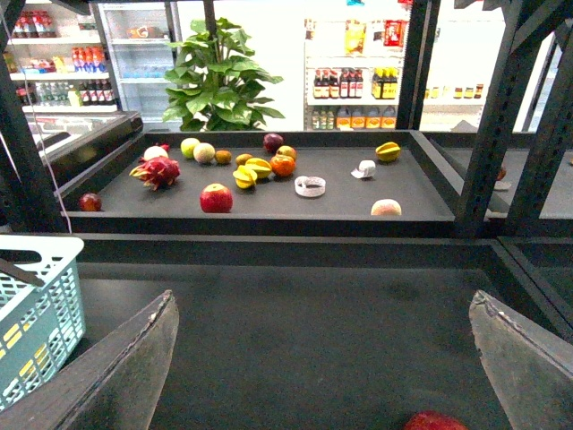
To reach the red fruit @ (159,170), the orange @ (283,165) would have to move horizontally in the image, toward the left.
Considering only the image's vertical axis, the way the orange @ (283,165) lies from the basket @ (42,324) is up.
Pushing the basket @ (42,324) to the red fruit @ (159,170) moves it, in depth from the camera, farther
